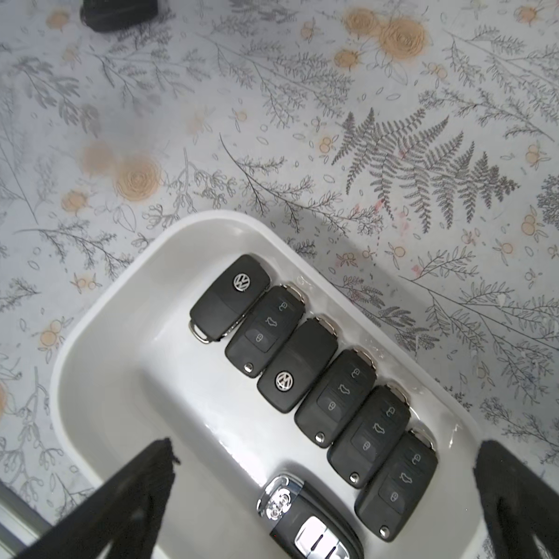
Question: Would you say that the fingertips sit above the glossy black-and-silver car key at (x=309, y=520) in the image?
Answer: Yes.

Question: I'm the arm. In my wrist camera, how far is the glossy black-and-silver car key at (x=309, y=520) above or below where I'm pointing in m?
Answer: Down: 0.143 m.

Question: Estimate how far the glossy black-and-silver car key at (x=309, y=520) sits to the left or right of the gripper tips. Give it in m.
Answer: Left: 0.011 m.

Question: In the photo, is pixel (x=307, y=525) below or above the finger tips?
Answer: Below.

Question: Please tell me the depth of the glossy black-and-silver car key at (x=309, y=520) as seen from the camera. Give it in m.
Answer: 0.212 m.

